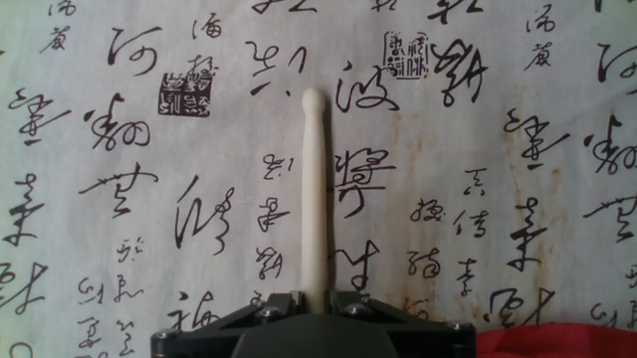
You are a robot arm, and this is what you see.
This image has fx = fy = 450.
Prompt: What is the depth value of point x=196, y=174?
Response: It's roughly 10.9 inches from the lens.

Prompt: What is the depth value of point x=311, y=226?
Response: It's roughly 9.9 inches from the lens.

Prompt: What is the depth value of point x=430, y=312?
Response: It's roughly 10.5 inches from the lens.

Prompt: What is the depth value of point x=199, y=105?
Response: It's roughly 11.0 inches from the lens.

